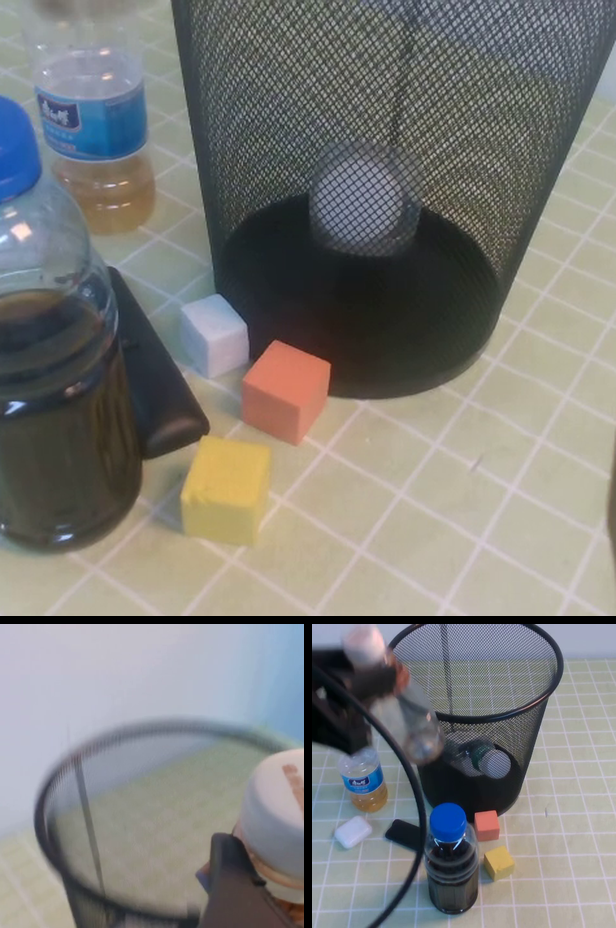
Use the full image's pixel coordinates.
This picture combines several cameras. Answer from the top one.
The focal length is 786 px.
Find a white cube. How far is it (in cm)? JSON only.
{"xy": [215, 334], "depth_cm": 44.8}
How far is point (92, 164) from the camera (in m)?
0.499
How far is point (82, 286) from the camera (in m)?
0.300
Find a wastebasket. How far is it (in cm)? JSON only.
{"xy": [359, 103], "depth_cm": 34.6}
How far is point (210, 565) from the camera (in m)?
0.386
